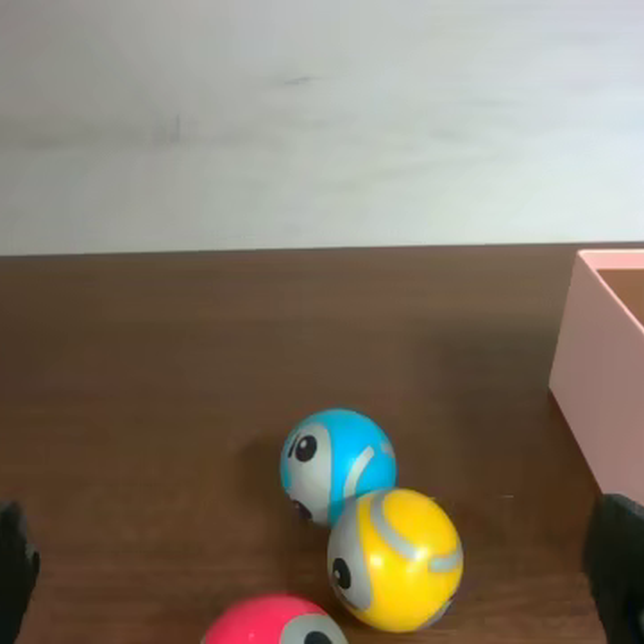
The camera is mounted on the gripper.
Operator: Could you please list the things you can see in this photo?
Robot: Three balls, a pink box, a brown surface and gripper tips
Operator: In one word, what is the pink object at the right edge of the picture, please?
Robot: Box
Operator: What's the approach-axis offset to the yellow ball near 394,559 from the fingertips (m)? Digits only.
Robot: 0.094
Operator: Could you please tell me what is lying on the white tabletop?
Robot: The tabletop is brown, not white; balls are on it
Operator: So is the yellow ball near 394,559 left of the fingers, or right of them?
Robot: right
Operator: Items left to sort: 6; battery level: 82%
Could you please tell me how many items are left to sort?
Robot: 6 items
